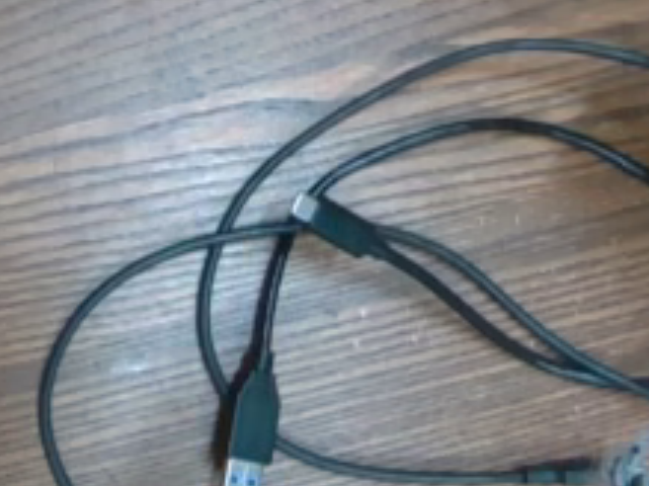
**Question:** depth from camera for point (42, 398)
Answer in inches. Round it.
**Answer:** 12 in

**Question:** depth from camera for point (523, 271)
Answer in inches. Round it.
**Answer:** 14 in

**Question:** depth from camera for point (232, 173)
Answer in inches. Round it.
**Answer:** 13 in

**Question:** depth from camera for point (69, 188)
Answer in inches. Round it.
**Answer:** 12 in

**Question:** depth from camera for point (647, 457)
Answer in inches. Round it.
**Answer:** 14 in

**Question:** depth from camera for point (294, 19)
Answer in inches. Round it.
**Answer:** 13 in

